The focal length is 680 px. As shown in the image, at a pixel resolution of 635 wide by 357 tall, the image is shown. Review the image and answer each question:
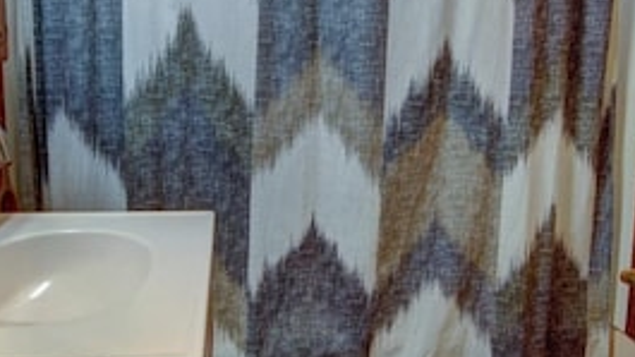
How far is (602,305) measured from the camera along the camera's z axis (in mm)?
1881

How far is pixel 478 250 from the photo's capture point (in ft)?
5.95

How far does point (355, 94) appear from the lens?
1.69m

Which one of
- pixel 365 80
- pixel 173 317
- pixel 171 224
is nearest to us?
pixel 173 317

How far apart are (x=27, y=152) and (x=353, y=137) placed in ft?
2.64

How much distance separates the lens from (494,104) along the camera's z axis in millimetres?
1737

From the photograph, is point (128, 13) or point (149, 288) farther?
point (128, 13)

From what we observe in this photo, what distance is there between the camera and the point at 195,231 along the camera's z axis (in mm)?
1376

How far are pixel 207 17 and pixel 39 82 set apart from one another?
430 mm

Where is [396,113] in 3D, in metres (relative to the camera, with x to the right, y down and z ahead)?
(0.19, -0.16, 1.71)

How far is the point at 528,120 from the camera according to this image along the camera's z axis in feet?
5.71

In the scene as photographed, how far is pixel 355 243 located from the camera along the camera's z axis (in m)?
1.76

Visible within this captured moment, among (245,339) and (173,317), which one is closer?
(173,317)

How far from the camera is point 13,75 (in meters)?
1.63

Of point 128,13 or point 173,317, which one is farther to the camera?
point 128,13

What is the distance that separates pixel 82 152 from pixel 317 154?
58 centimetres

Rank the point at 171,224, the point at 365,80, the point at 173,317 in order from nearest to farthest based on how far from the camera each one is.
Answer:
the point at 173,317 → the point at 171,224 → the point at 365,80

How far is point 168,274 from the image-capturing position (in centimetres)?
112

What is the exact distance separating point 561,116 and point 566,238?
328mm

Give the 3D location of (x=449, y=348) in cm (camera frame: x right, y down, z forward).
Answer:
(35, 45, 187)

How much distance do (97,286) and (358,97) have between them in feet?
2.52

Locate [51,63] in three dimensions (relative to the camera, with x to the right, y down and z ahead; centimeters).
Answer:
(-63, -27, 158)

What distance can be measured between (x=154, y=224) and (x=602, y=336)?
49.2 inches
